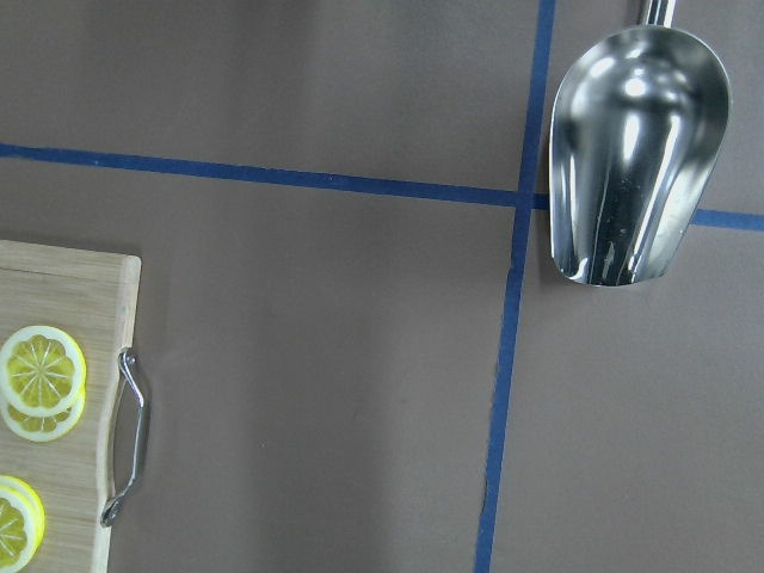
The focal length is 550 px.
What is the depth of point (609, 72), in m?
0.32
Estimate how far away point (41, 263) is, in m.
0.36
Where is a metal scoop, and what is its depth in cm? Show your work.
Pixel: (640, 114)
Edges: (584, 282), (669, 27)
Apparent size = sqrt((669 - 584)^2 + (282 - 27)^2) = 269 px
Actual size: about 14.9 cm
Distance = focal length * actual size / apparent size = 550 * 14.9 / 269 = 30.5 cm
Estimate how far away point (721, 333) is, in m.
0.34
